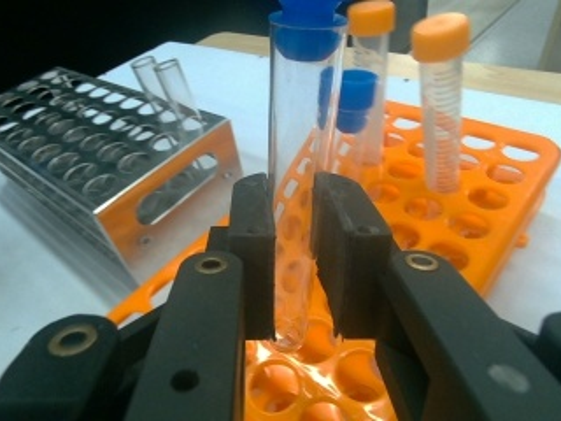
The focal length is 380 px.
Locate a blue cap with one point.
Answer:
[307,39]

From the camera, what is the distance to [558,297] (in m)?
0.201

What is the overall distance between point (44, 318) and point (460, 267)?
9.56 inches

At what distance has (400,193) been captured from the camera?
0.664 ft

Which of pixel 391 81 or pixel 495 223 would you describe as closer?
pixel 495 223

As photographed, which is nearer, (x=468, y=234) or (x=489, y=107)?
(x=468, y=234)

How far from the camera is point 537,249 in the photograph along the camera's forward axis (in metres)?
0.223

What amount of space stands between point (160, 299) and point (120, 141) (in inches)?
4.43

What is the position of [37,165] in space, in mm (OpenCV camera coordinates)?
(-153, -28, 232)

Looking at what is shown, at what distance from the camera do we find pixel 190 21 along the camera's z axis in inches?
36.10

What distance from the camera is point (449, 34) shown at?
0.472ft

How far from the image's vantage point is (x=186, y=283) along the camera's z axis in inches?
2.68

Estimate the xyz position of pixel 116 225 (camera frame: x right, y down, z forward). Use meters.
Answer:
(-0.088, 0.008, 0.202)

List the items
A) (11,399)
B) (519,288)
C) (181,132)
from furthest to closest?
(181,132)
(519,288)
(11,399)

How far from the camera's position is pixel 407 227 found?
0.608 feet

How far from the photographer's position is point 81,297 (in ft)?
0.804

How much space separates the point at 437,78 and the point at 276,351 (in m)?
0.127
